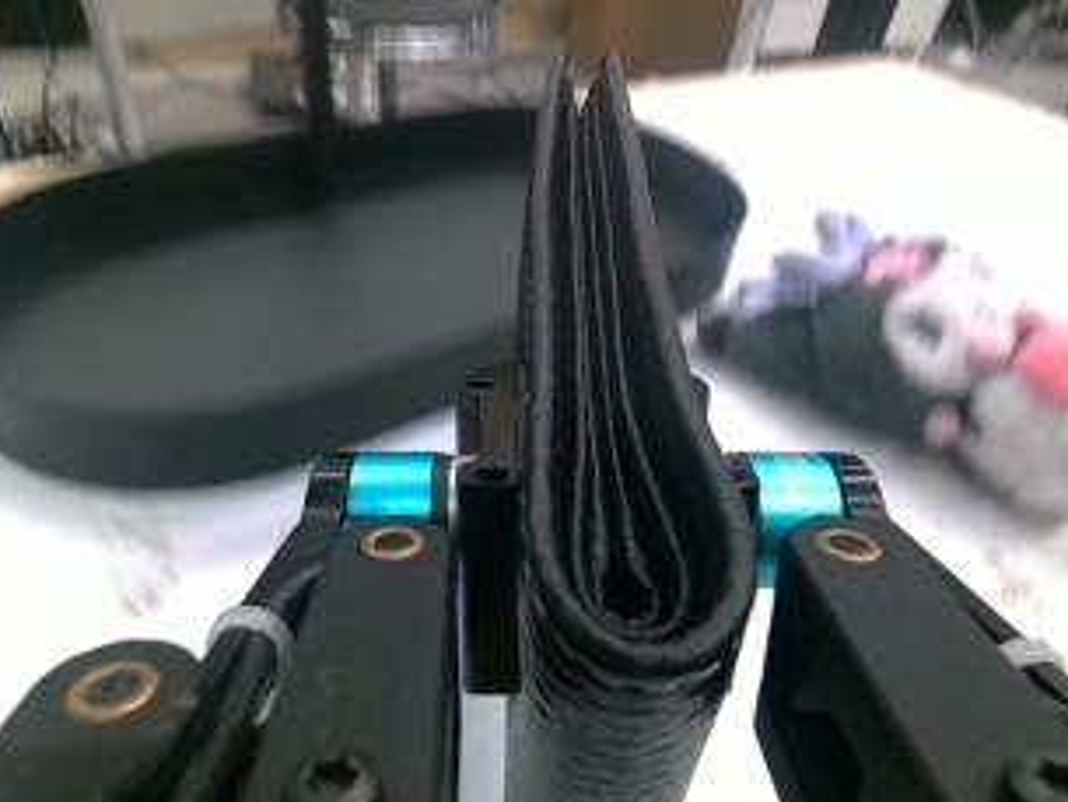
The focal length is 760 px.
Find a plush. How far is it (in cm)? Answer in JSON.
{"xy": [880, 327], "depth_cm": 22.6}
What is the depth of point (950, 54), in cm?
305.4
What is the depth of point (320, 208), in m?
0.32
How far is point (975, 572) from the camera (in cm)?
20.9
